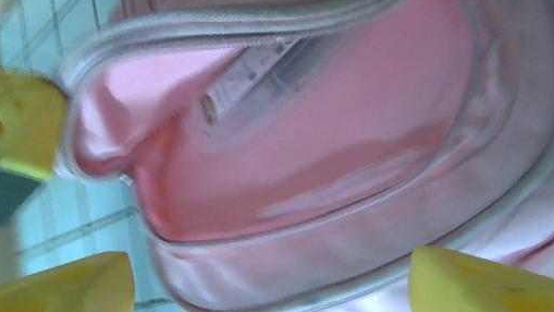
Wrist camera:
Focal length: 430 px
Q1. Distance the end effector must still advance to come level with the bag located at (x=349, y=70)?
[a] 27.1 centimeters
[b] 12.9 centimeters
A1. b

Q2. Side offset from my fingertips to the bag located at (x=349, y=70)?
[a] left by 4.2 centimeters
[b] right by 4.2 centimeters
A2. b

